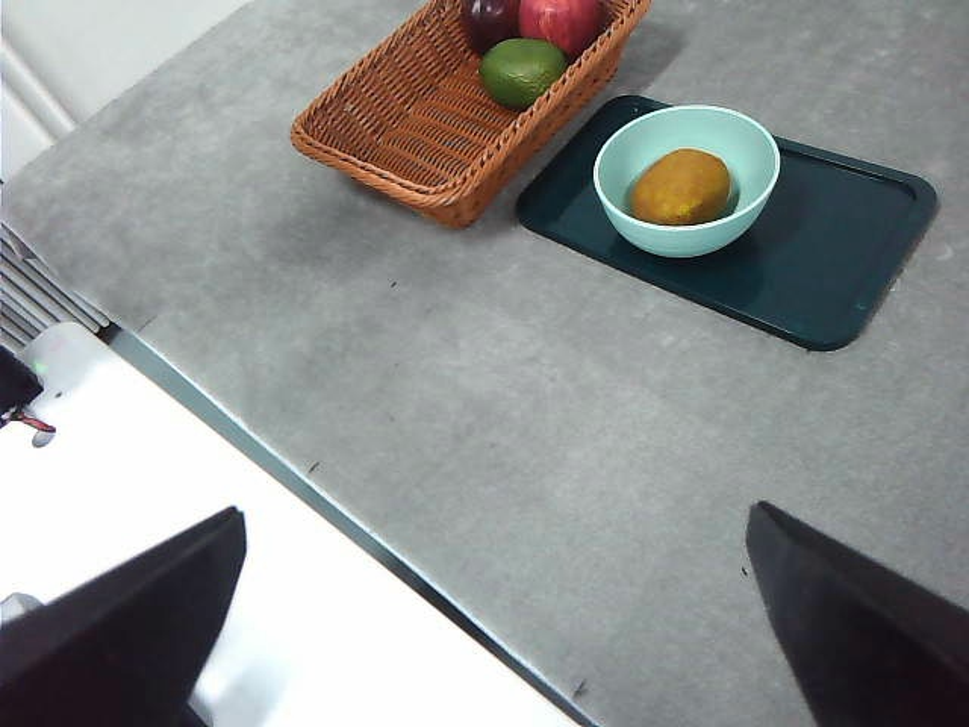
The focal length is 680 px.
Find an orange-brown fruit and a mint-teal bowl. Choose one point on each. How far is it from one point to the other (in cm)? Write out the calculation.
Orange-brown fruit: at (682, 187), depth: about 45.7 cm
Mint-teal bowl: at (623, 146), depth: about 49.1 cm
Gap in the image plane: about 5.1 cm
Depth gap = 49.1 - 45.7 = 3.4 cm
Distance = sqrt(gap in the image plane^2 + depth gap^2) = sqrt(5.1^2 + 3.4^2) = 6.1 cm
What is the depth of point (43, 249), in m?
0.645
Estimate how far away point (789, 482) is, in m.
0.386
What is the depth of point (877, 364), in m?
0.414
